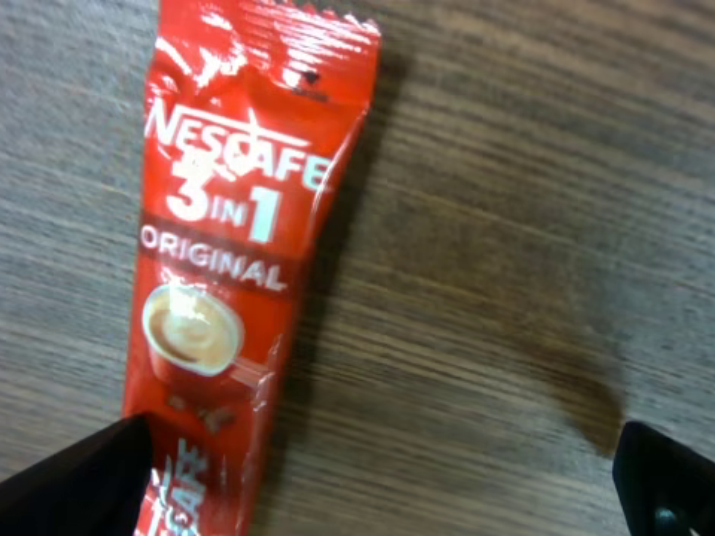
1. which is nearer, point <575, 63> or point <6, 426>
point <575, 63>
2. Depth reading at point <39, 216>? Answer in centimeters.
9.1 cm
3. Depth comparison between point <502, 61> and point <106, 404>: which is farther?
point <106, 404>
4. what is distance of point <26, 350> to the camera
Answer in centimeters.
10.2 cm
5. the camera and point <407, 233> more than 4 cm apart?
yes
